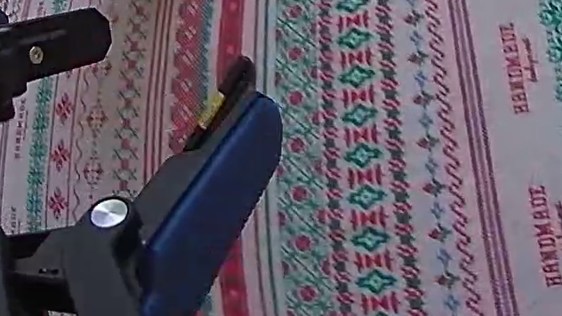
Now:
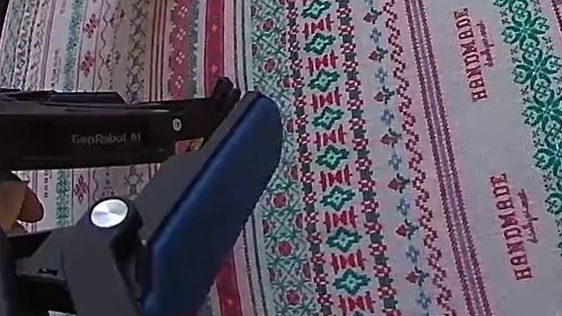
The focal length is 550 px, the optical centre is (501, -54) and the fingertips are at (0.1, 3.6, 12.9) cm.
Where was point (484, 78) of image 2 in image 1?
[526, 93]
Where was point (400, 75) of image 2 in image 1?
[441, 80]
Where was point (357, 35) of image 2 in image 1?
[396, 35]
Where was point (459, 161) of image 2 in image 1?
[497, 170]
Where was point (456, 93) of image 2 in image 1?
[498, 104]
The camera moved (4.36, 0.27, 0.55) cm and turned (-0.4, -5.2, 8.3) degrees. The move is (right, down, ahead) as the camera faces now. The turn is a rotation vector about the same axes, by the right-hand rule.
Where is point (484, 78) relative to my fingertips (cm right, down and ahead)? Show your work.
In image 1: (526, 93)
Lens distortion: small
Without the rotation = (526, 93) rotated by (0.4, 5.2, -8.3) degrees = (597, 82)
Shift in x = 597 - 484 = 113 px
Pixels from centre = 597 - 501 = 96 px
Depth = (focal length * move right - pixels from centre * move ahead) / shift = (550 * 4.36 - 96 * 0.55) / 113 = (2398 - 52.8) / 113 = 2345.2 / 113 = 20.8 cm
Right of the camera = (x - centre x) * depth / focal length = (484 - 501) * 20.8 / 550 = -0.6 cm
Down from the camera = (y - centre y) * depth / focal length = (78 - (-54)) * 20.8 / 550 = 5.0 cm
From the fingertips = (right, down, depth) - fingertips = (-0.6, 5.0, 20.8) - (0.1, 3.6, 12.9) = (-0.7, 1.4, 7.9) cm
Between the fingers? no
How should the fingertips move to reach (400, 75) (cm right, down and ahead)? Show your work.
In image 1: (441, 80)
Lens distortion: small
Without the rotation = (441, 80) rotated by (0.4, 5.2, -8.3) degrees = (511, 79)
Shift in x = 511 - 400 = 111 px
Pixels from centre = 511 - 501 = 10 px
Depth = (focal length * move right - pixels from centre * move ahead) / shift = (550 * 4.36 - 10 * 0.55) / 111 = (2398 - 5.5) / 111 = 2392.5 / 111 = 21.6 cm
Right of the camera ≈ -4.1 cm
Down from the camera ≈ 5.2 cm
From the fingertips = (right, down, depth) - fingertips = (-4.1, 5.2, 21.6) - (0.1, 3.6, 12.9) = (-4.2, 1.6, 8.7) cm
Between the fingers? no
